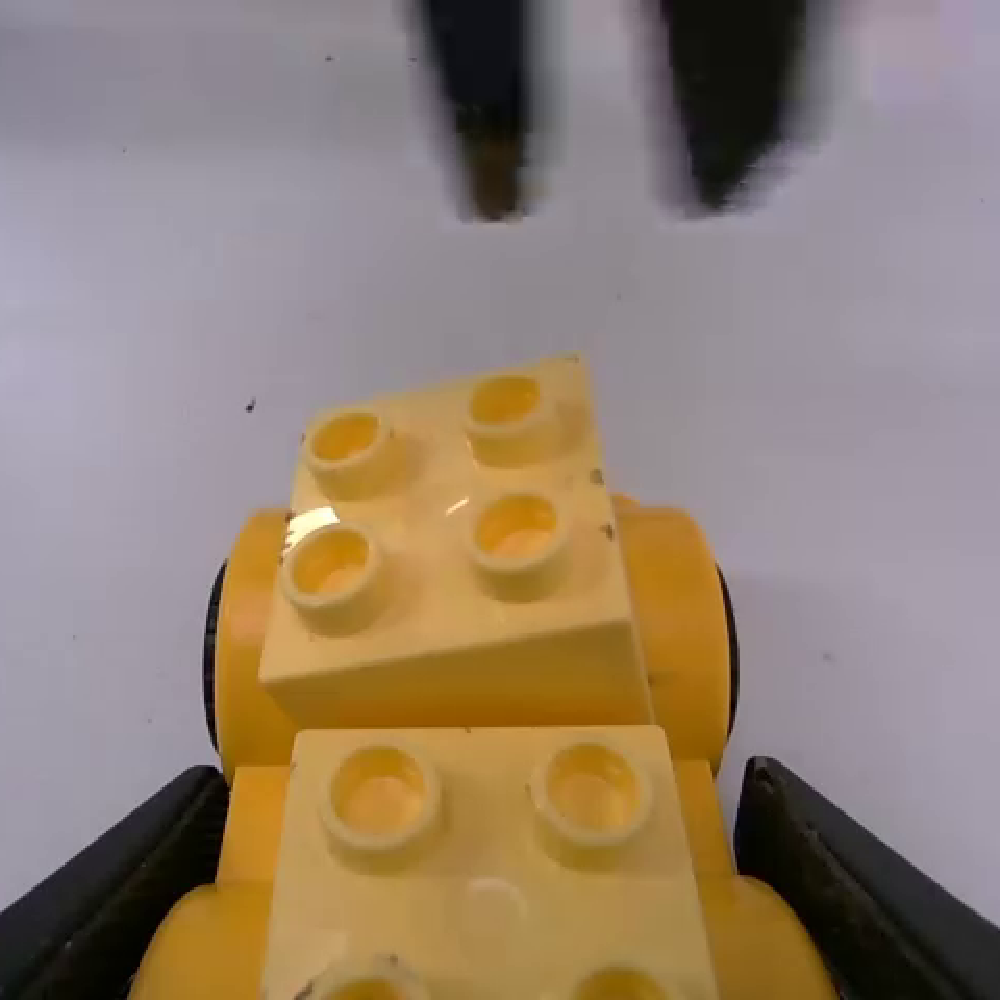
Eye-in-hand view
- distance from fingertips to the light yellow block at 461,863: 34 mm.
